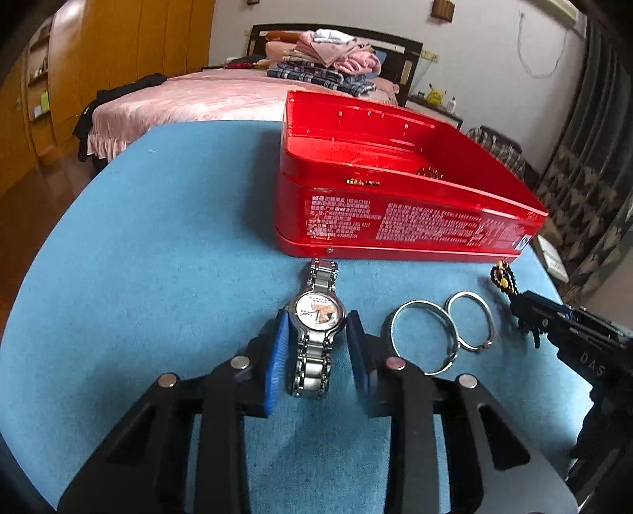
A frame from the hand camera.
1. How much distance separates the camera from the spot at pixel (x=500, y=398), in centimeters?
10.2 centimeters
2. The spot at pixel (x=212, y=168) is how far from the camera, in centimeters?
21.8 centimeters
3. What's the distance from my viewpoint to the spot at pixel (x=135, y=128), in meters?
0.605 meters
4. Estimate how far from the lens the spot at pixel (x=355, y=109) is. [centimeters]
27.6 centimeters
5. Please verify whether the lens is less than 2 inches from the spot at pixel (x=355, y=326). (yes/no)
no
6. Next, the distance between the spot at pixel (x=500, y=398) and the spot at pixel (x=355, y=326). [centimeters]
11.4 centimeters
